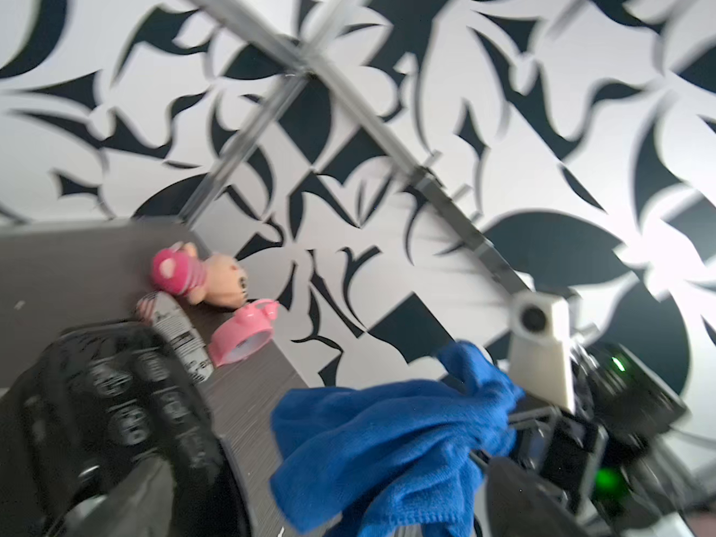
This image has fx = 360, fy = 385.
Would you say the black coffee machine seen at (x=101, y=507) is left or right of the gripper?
left
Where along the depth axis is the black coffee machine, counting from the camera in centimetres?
7.2 centimeters
